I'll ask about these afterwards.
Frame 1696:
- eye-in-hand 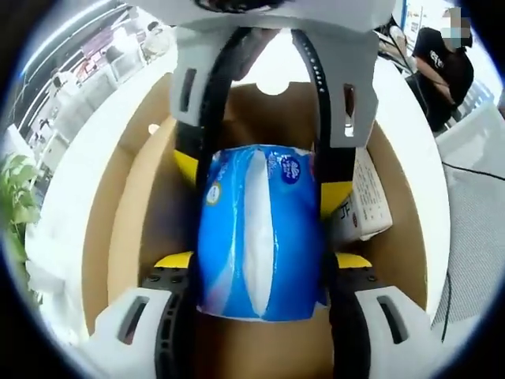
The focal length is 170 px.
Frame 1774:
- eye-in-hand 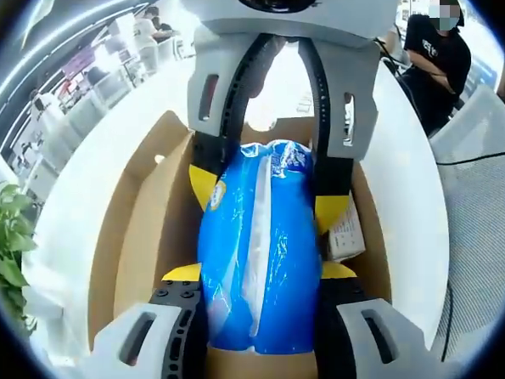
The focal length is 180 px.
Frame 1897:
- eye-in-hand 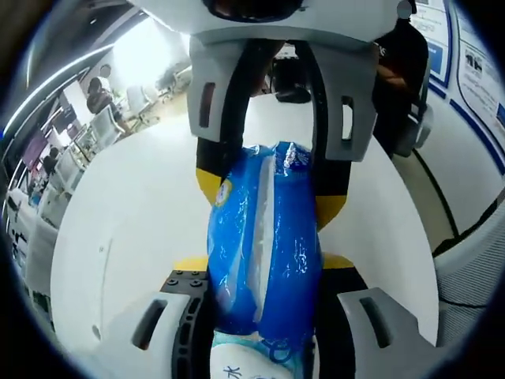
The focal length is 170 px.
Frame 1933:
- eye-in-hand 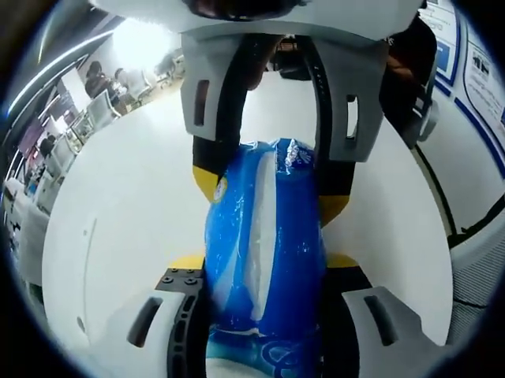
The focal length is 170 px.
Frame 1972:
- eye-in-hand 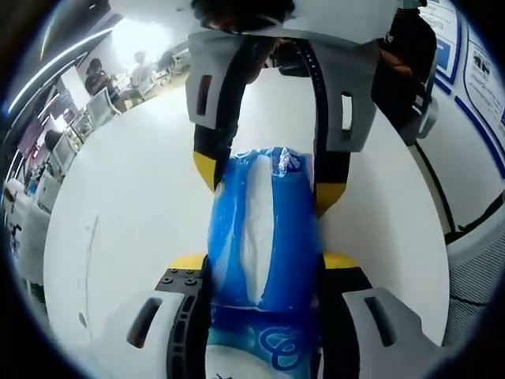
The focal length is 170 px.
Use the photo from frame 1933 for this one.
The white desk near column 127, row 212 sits 7.5 in from the camera.
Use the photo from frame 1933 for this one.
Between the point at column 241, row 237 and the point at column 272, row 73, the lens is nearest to the point at column 241, row 237.
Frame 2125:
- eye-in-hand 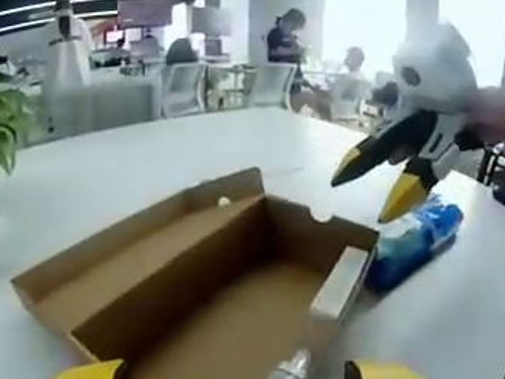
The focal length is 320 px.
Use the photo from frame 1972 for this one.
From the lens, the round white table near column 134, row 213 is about 7.6 in away.
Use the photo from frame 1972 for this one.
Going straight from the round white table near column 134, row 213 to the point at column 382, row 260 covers 12.5 in.
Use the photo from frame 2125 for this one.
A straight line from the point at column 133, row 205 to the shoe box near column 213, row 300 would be 11.0 in long.
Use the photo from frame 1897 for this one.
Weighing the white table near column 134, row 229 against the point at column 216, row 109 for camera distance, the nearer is the point at column 216, row 109.
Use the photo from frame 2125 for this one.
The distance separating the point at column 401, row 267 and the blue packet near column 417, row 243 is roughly 1.8 in.
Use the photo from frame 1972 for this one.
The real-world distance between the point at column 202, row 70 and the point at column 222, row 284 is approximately 4.9 in.
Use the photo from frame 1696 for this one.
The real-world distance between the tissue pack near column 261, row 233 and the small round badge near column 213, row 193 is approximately 1.7 in.
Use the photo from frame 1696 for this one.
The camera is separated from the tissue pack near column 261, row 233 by 3.7 in.
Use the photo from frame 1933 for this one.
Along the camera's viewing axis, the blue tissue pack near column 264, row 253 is 2.9 in out.
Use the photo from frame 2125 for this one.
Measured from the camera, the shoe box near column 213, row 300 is 13.7 in away.
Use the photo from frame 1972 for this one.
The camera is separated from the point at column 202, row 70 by 2.9 in.
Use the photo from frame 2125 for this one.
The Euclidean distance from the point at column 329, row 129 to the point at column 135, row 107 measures 28.9 in.
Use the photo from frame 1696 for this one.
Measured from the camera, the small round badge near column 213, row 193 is 4.5 in away.
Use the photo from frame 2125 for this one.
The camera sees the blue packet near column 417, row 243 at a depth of 16.1 in.
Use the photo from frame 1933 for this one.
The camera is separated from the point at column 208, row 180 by 4.3 in.
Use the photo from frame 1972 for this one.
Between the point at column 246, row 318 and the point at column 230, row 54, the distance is 5.9 in.
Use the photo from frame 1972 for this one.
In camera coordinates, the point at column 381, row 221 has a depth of 5.6 in.
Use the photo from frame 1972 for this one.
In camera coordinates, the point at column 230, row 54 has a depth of 2.5 in.
